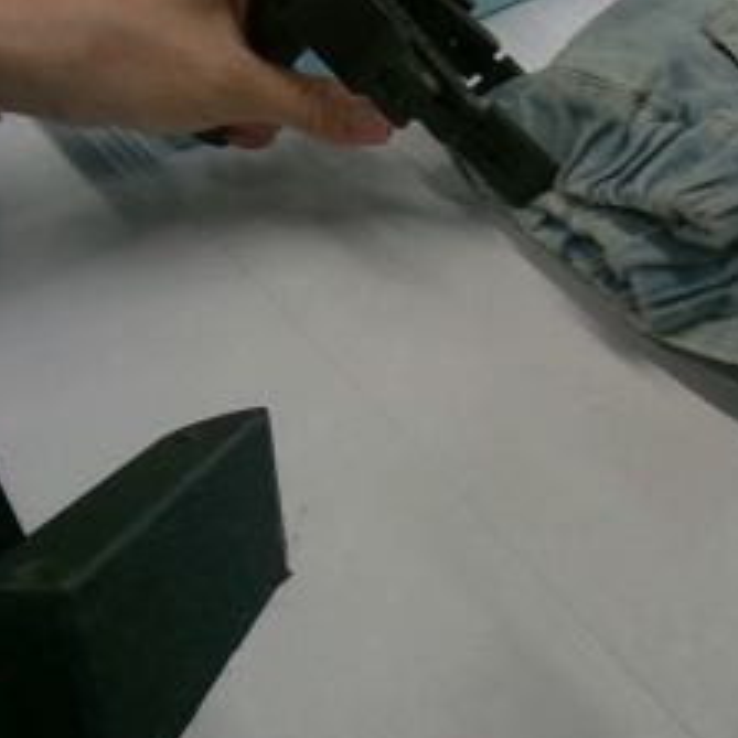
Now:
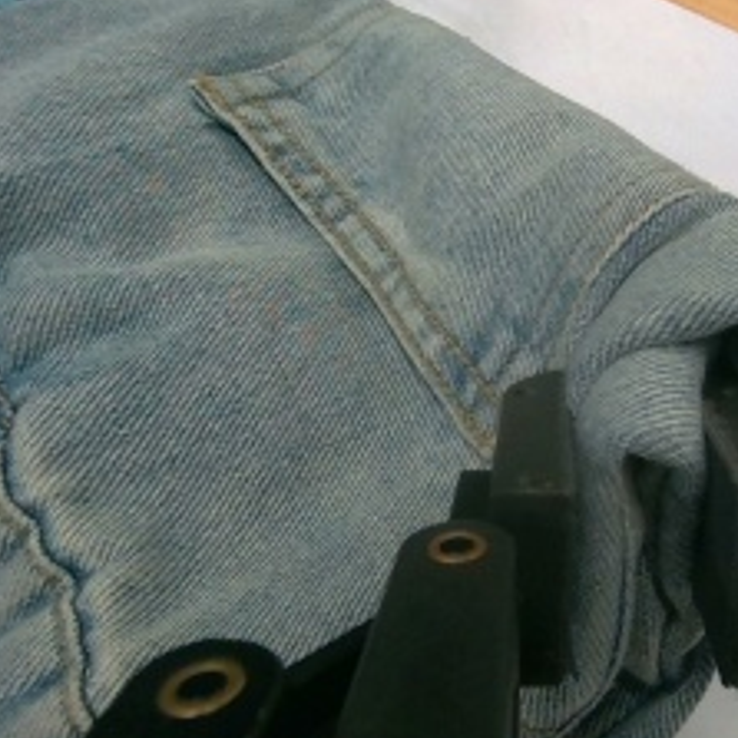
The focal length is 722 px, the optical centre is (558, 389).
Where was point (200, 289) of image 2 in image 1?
out of view
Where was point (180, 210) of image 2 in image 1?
out of view
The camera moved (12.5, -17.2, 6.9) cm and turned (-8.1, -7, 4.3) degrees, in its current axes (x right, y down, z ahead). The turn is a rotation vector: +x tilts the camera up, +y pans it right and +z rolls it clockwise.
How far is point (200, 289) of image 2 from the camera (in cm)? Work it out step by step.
Same point in image 1: out of view, so can't triangulate
Depth by eye ≈ 14.1 cm
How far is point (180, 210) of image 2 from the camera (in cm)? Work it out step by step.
Same point in image 1: out of view, so can't triangulate
Depth by eye ≈ 15.7 cm
